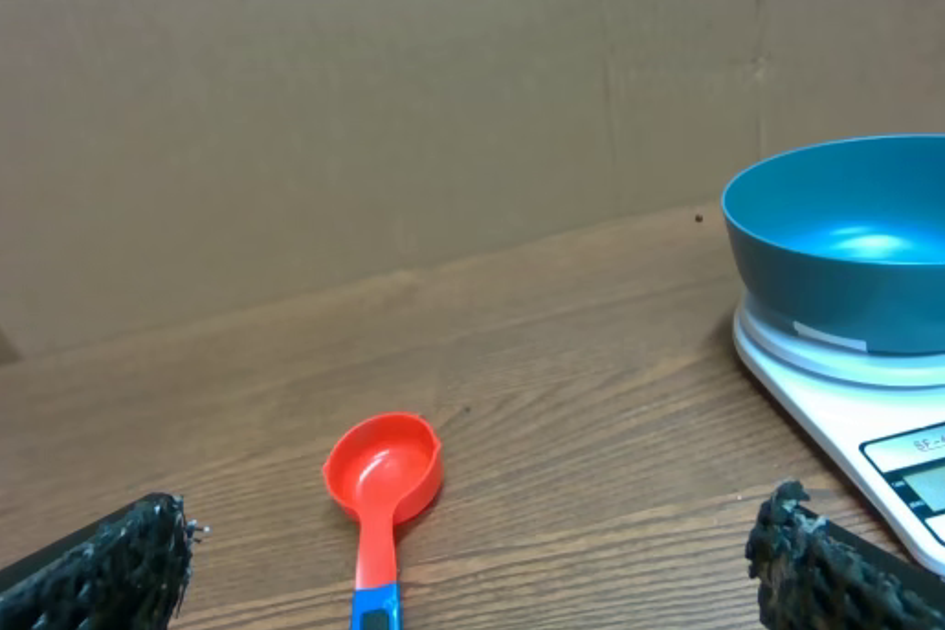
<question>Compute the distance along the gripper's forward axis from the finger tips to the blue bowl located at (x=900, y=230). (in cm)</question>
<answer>29.0 centimeters.</answer>
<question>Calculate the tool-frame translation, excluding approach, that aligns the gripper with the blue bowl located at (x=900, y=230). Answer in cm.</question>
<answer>To line the gripper up with the blue bowl located at (x=900, y=230) in its own frame, it should move 26.5 centimeters to the right and 4.3 centimeters down.</answer>
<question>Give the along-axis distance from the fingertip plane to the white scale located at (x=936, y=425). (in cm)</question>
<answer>15.4 centimeters forward.</answer>
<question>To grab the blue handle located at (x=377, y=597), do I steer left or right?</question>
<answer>Left.</answer>
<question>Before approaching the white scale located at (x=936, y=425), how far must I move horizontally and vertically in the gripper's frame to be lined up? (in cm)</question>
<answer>Go 21.3 centimeters to the right and 9.4 centimeters down.</answer>
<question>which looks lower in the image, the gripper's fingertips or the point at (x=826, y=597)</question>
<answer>The point at (x=826, y=597) is lower in the image.</answer>
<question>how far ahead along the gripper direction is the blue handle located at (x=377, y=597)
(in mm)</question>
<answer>Roughly 112 millimeters ahead of the tips.</answer>
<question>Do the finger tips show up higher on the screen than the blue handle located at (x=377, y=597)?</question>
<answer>Yes.</answer>
